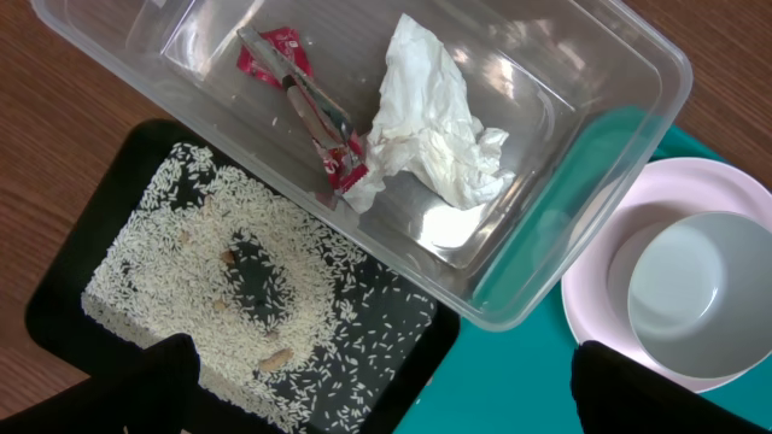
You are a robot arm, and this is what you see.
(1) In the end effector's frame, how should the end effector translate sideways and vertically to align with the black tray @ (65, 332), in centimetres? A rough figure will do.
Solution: left 25 cm; down 14 cm
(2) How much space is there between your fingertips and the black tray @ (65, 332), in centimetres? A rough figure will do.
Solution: 32 cm
